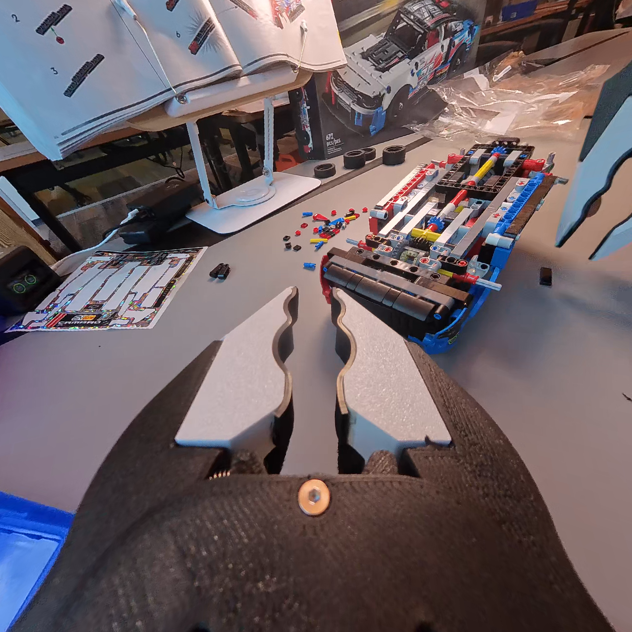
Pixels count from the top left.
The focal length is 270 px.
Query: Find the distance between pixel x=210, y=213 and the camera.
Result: roughly 18.7 in
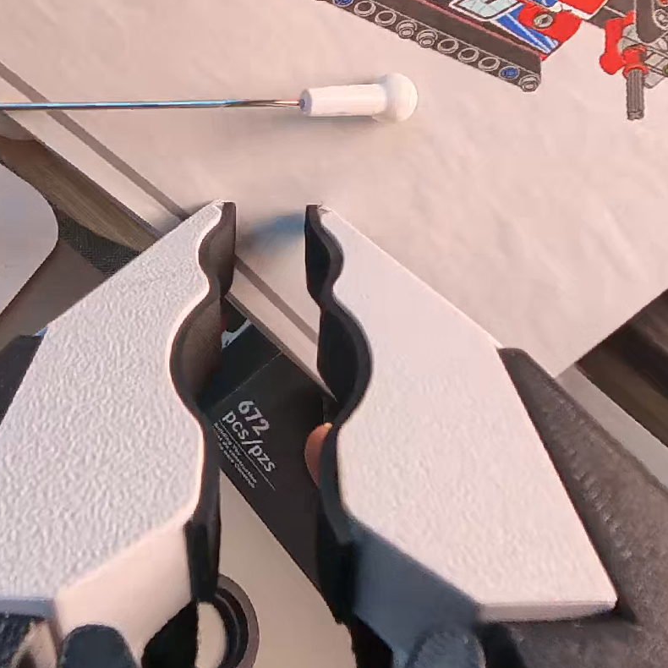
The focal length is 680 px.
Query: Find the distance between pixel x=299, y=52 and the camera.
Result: roughly 4.9 in
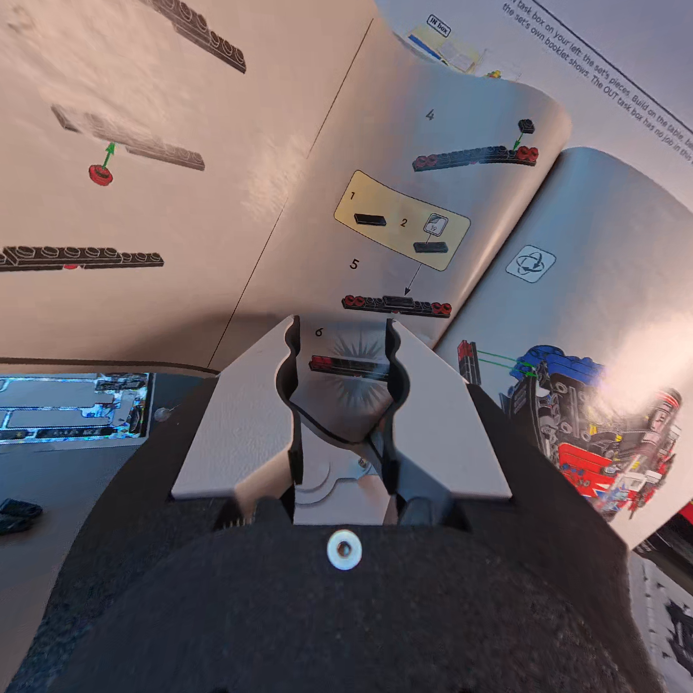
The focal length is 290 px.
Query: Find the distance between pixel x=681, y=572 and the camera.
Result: roughly 9.2 in
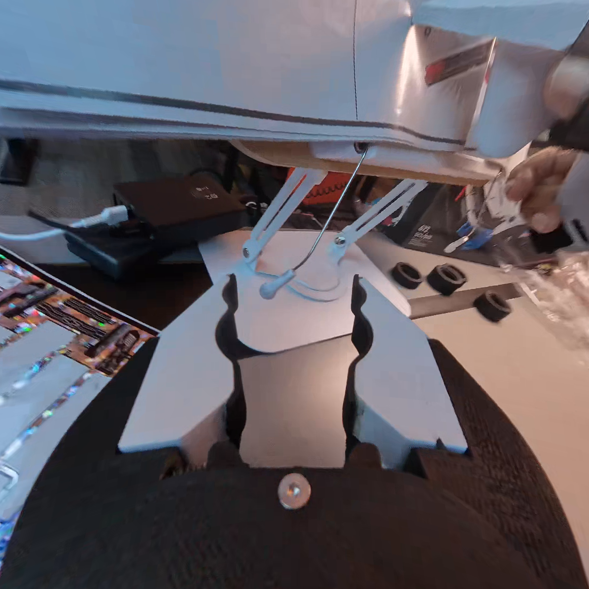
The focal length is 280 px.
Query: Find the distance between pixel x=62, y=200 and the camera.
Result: roughly 48.9 in
